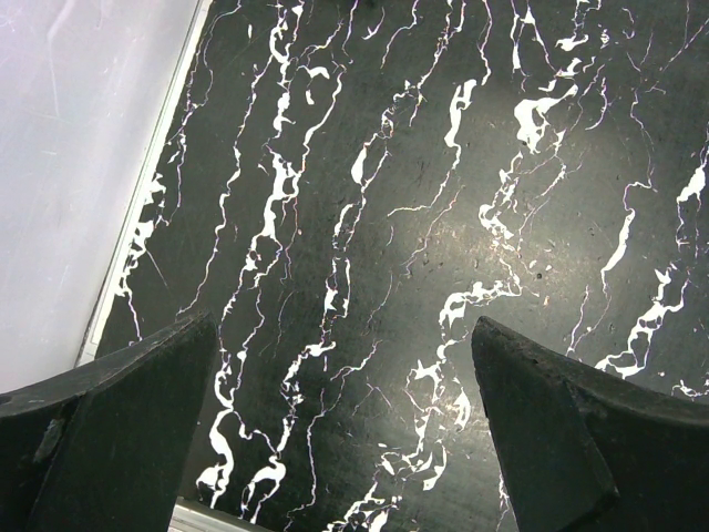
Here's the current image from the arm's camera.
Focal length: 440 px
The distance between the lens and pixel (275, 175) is 32.6 centimeters.
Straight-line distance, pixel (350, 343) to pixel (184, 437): 20.6 centimeters.
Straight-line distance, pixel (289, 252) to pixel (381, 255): 6.9 centimeters.
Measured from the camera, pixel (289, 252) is 32.6 centimeters away.
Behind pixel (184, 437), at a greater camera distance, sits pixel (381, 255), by 19.8 centimeters.
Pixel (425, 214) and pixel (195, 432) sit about 24.1 centimeters from each other.
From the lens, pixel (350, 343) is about 32.3 centimeters away.
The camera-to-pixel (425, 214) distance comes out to 32.0 centimeters.
